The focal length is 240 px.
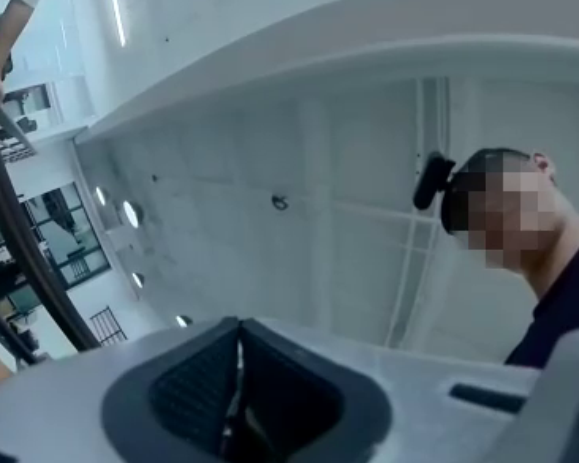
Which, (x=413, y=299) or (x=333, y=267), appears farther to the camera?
(x=333, y=267)

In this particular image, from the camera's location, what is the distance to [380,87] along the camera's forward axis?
1871mm

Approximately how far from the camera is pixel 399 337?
3014 mm

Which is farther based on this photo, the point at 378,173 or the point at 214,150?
the point at 214,150

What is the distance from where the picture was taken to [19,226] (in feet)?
1.32

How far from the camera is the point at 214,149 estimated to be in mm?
3424

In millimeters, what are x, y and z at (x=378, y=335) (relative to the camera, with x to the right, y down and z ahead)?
(1257, 1446, 3228)

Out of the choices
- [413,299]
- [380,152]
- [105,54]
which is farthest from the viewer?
[105,54]

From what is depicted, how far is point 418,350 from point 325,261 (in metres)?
1.72

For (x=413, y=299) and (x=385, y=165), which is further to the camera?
(x=413, y=299)

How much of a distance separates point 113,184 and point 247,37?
20.988ft

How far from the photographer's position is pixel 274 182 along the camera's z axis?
3.09 m

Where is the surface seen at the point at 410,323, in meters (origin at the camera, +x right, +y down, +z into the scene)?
(1.488, 1.125, 2.811)

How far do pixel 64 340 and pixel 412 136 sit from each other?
8.75 meters

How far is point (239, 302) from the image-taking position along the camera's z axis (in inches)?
191.90

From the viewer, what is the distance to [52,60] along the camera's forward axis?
225.1 cm

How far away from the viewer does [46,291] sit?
0.51 meters

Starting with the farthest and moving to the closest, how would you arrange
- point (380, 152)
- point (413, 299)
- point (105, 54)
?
point (105, 54) > point (413, 299) > point (380, 152)

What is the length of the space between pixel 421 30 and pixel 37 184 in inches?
302.43

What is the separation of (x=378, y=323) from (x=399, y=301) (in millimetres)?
549

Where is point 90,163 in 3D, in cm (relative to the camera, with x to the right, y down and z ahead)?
(-530.6, -174.3, 482.1)

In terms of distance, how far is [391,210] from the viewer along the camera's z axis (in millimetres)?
2382

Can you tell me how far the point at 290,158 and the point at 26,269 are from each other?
2.67m
